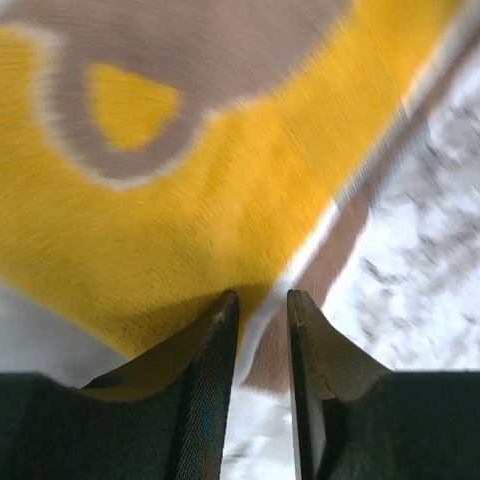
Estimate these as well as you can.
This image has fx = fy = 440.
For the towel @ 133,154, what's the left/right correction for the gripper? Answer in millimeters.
30 to the left

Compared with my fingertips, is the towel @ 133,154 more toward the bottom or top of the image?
top

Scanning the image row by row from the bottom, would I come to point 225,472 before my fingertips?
yes

